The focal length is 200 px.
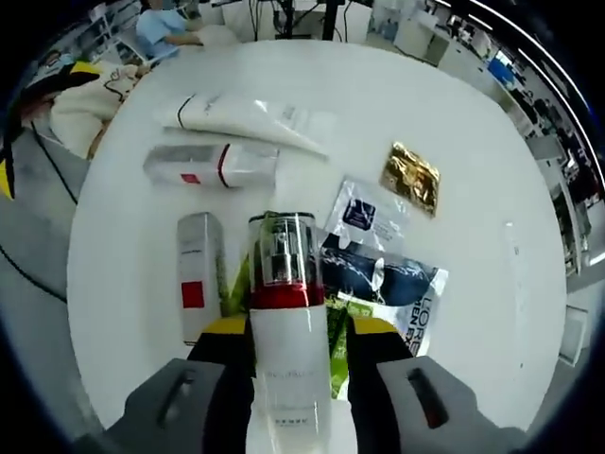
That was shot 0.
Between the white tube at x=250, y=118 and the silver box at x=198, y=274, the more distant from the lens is the white tube.
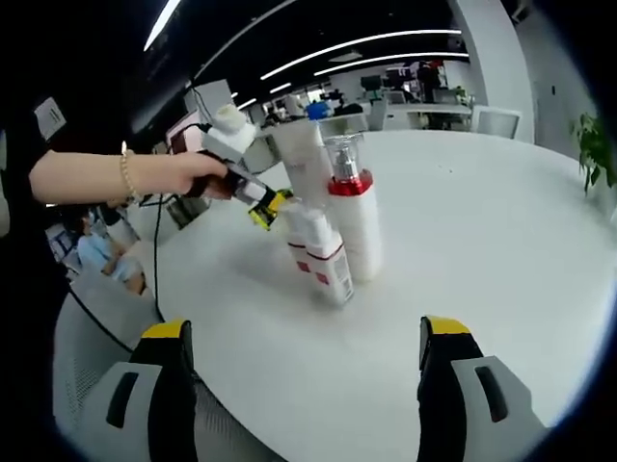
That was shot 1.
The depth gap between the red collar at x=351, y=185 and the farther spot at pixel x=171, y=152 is 635 mm.
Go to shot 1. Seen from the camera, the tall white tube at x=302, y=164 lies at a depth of 208 mm.
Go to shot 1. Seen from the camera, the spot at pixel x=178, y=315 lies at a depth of 278 mm.
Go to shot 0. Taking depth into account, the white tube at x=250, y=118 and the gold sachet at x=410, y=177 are 161 mm apart.
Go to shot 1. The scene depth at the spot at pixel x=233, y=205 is 624 mm.
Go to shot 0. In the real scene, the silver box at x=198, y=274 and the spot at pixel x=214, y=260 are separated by 13 mm, point to point.
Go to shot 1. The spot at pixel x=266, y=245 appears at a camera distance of 378 mm.
